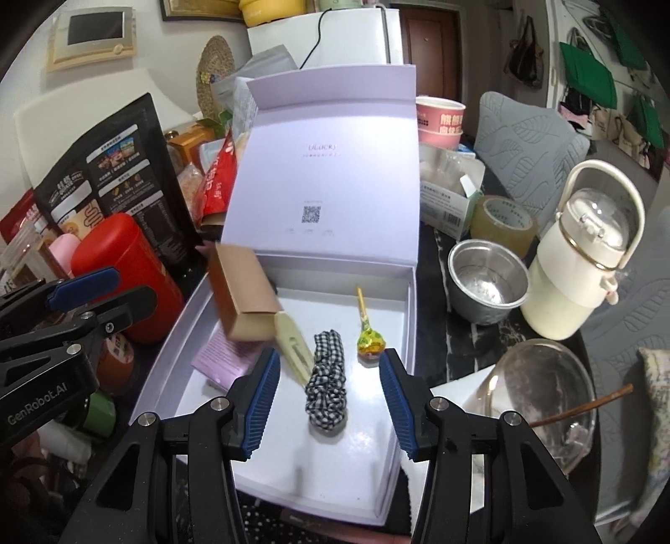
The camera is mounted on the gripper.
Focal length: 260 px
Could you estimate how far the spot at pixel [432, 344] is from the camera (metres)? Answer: 0.240 metres
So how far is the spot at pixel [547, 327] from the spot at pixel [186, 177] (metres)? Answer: 0.576 metres
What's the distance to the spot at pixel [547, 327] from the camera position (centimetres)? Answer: 19.7 centimetres
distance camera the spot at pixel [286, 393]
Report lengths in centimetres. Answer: 22.1 centimetres
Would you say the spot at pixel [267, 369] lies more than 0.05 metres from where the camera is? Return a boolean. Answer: true
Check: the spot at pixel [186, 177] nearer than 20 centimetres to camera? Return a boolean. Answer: false
